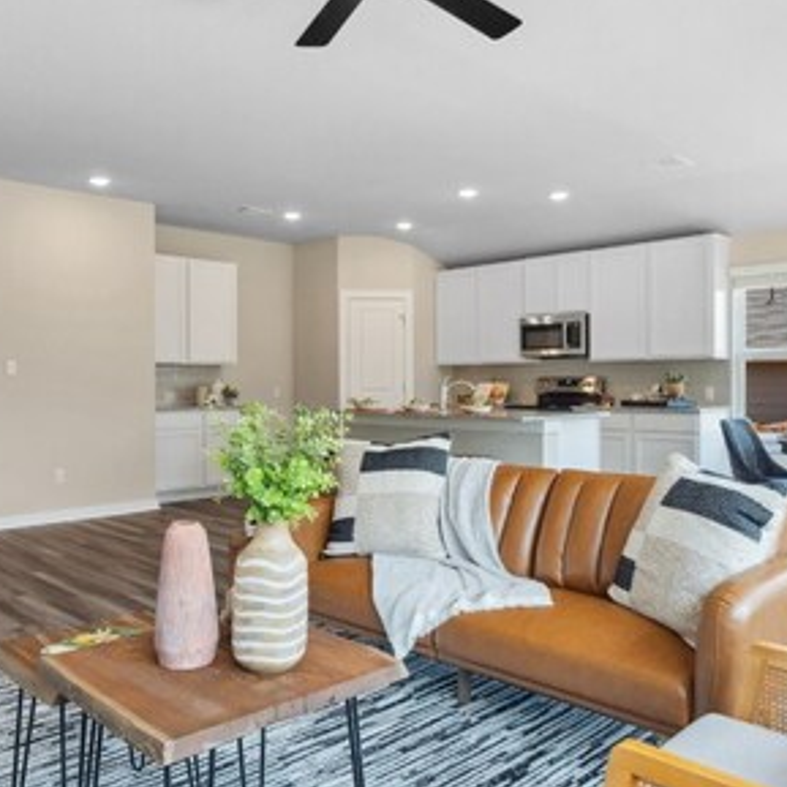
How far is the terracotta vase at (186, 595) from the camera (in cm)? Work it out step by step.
Edges: (187, 519), (186, 671)
Actual size ~ 33.8 cm
Size in the image = sqrt((187 - 186)**2 + (671 - 519)**2) = 152 px
Focal length ~ 810 px
Distance = focal length * actual size / size in the image = 810 * 33.8 / 152 = 180.1 cm
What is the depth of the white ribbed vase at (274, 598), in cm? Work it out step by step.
Edges: (270, 523), (269, 674)
Actual size ~ 32.9 cm
Size in the image = sqrt((270 - 269)**2 + (674 - 523)**2) = 151 px
Distance = focal length * actual size / size in the image = 810 * 32.9 / 151 = 176.5 cm
